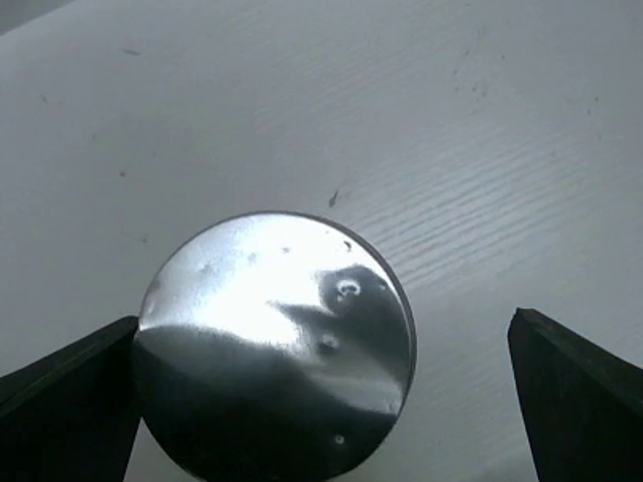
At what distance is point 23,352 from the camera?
0.28 m

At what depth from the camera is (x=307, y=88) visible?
28.5 centimetres

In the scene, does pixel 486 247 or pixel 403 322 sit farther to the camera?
pixel 486 247

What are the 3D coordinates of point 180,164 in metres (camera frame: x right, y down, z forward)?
(-0.063, -0.034, 0.285)

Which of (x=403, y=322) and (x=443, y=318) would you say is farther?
(x=443, y=318)

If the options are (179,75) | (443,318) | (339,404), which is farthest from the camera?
(179,75)

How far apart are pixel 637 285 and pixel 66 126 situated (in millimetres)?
265

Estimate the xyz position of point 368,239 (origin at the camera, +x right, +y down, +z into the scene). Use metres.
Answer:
(0.021, -0.001, 0.275)

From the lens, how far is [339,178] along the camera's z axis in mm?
279

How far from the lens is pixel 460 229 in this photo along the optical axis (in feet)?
0.89

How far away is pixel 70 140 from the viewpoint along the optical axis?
0.29m

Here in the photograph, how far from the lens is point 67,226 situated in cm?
28.6

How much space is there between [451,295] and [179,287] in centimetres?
16.8

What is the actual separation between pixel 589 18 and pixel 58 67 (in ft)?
0.81

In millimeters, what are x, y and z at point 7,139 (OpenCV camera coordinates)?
(-144, -47, 293)

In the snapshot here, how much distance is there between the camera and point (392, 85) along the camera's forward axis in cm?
28.2

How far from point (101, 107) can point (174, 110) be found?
0.03m

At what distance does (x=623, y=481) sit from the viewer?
0.09m

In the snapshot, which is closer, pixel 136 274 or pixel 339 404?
pixel 339 404

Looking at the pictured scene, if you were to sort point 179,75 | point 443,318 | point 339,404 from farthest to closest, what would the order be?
1. point 179,75
2. point 443,318
3. point 339,404

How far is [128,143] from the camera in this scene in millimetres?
288

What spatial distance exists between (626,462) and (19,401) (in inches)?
3.46

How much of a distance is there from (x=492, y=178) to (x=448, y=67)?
55 millimetres
